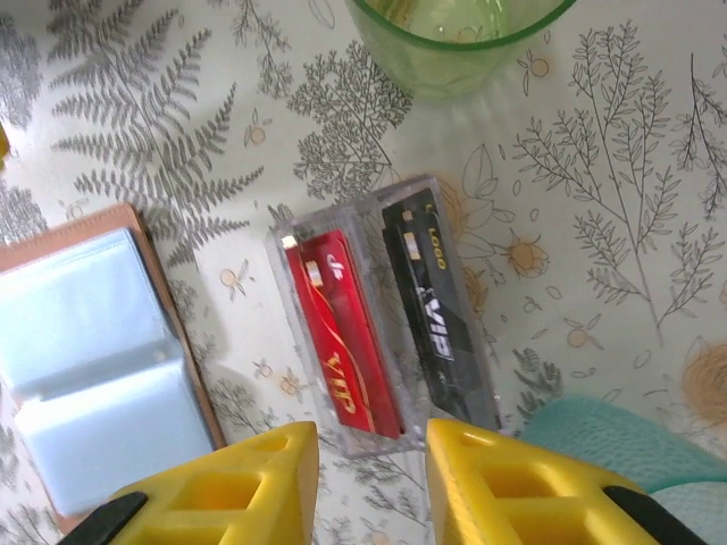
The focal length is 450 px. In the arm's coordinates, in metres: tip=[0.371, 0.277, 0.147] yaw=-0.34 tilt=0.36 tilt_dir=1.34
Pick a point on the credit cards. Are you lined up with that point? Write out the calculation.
Credit cards: at (342, 342)
Going straight down, the gripper lands at: (377, 346)
Error right in the picture ≈ -0.015 m
Error up in the picture ≈ -0.002 m
Picture right, in the arm's axes = (cos(yaw), sin(yaw)) = (cos(-0.34), sin(-0.34)) = (0.943, -0.333)
Picture up, in the arm's axes = (-sin(yaw), cos(yaw)) = (0.333, 0.943)
Move = error right × picture right + error up × picture up = -0.015 × (0.943, -0.333) + (-0.002) × (0.333, 0.943) = (-0.015, 0.003) m
New position = tip + move = (0.371, 0.277) + (-0.015, 0.003) = (0.356, 0.280) m
Length of the move = √((-0.015)² + 0.003²) = 0.015 m
Lined up (within 0.02 m)? 0.015 < 0.02, so yes
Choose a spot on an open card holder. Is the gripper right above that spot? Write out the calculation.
Open card holder: at (92, 353)
Going straight down, the gripper lands at: (377, 346)
Error right in the picture ≈ -0.147 m
Error up in the picture ≈ -0.015 m
Picture right, in the arm's axes = (cos(yaw), sin(yaw)) = (cos(-0.34), sin(-0.34)) = (0.943, -0.333)
Picture up, in the arm's axes = (-sin(yaw), cos(yaw)) = (0.333, 0.943)
Move = error right × picture right + error up × picture up = -0.147 × (0.943, -0.333) + (-0.015) × (0.333, 0.943) = (-0.144, 0.035) m
New position = tip + move = (0.371, 0.277) + (-0.144, 0.035) = (0.227, 0.312) m
Length of the move = √((-0.144)² + 0.035²) = 0.148 m
Lined up (within 0.02 m)? 0.148 ≥ 0.02, so no
